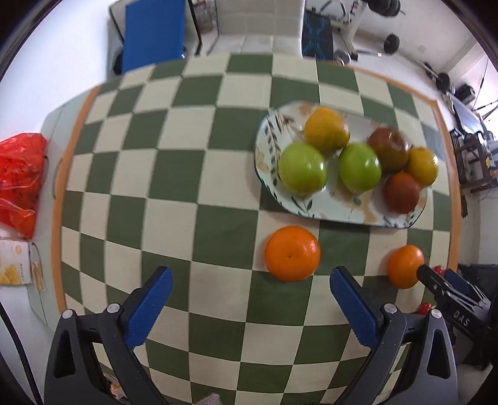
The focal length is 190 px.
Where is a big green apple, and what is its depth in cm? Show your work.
Pixel: (301, 165)
Edges: (293, 142), (310, 193)
Size in pixels = √((310 − 293)² + (193 − 142)²) = 54 px
Real size ≈ 5.7 cm
Depth = focal length × real size ÷ size in pixels = 190 × 5.7 ÷ 54 = 20.1 cm
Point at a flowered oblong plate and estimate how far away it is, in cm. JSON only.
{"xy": [280, 128], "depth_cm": 23.1}
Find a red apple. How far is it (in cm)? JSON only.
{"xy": [389, 145], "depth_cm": 17.8}
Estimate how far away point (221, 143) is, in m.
0.246
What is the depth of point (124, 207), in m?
0.243
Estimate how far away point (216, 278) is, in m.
0.230
